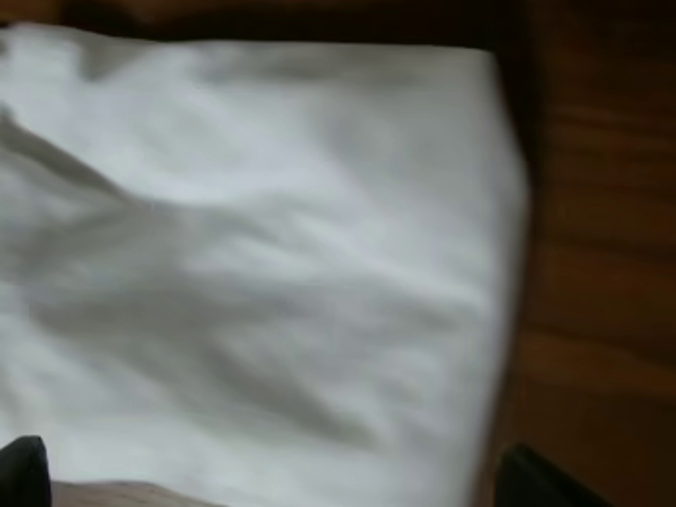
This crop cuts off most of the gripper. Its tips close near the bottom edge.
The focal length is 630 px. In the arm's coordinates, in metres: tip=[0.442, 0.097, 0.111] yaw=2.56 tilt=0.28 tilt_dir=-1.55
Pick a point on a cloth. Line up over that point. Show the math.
Cloth: at (142, 251)
Spot straight below the gripper: (327, 305)
Gap right in the picture ≈ -0.061 m
Gap up in the picture ≈ 0.014 m
Picture right, in the arm's axes = (cos(yaw), sin(yaw)) = (cos(2.56), sin(2.56)) = (-0.836, 0.549)
Picture up, in the arm's axes = (-sin(yaw), cos(yaw)) = (-0.549, -0.836)
Move = gap right × picture right + gap up × picture up = -0.061 × (-0.836, 0.549) + 0.014 × (-0.549, -0.836) = (0.043, -0.045) m
New position = tip + move = (0.442, 0.097) + (0.043, -0.045) = (0.485, 0.052) m
Length of the move = √(0.043² + (-0.045)²) = 0.062 m
Lined up before the move (within 0.02 m)? 0.062 ≥ 0.02, so no
